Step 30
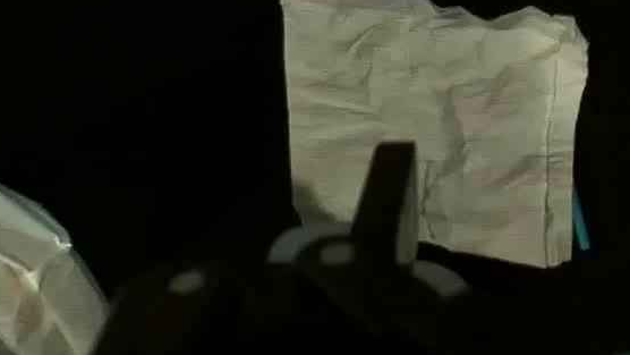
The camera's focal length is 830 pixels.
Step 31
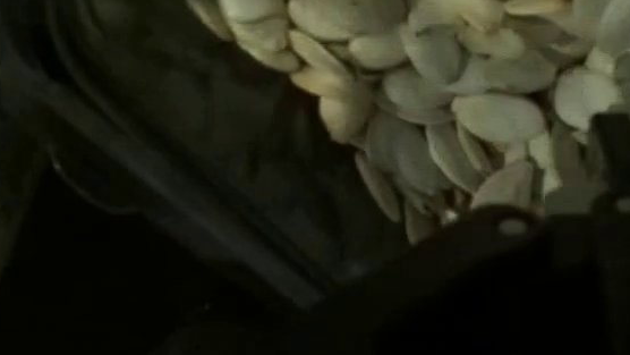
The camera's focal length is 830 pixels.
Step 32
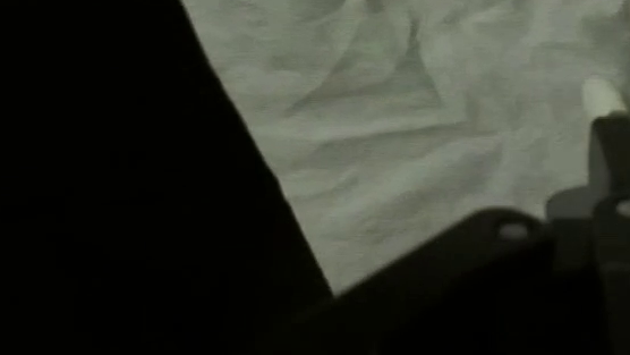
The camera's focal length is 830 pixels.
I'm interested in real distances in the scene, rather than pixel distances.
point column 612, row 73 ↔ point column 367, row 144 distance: 3.0 inches
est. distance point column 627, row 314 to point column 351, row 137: 6.3 inches
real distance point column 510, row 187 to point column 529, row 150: 0.6 inches
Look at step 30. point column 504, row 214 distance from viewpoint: 22.6 inches
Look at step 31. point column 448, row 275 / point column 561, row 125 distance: 3.5 inches
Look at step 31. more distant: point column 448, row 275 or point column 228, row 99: point column 228, row 99
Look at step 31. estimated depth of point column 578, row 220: 5.0 inches
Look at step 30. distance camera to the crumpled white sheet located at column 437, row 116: 21.7 inches
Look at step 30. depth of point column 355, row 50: 21.6 inches
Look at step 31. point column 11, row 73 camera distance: 5.7 inches
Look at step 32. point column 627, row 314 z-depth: 3.6 inches
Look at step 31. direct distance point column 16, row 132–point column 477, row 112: 4.4 inches
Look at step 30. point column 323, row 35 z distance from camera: 21.6 inches
